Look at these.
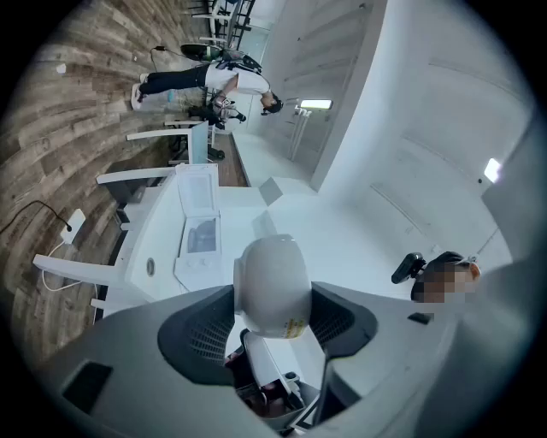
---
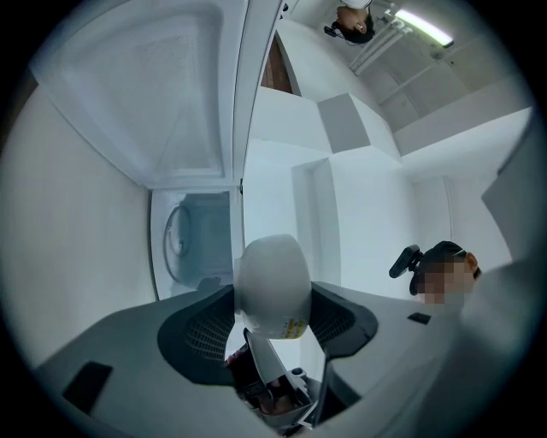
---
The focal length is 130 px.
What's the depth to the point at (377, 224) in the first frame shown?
1.56 metres
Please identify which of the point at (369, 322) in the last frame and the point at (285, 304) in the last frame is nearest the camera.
the point at (369, 322) in the last frame
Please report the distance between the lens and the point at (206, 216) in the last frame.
0.51 metres
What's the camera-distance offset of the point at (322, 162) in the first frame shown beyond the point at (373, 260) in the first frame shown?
0.25 metres
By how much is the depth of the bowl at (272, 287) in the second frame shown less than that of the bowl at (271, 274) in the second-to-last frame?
0.02 metres
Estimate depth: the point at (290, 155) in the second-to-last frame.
3.09 metres
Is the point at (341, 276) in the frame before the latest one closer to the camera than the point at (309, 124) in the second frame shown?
no
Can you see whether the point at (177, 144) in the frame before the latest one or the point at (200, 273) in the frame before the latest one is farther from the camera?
the point at (177, 144) in the frame before the latest one
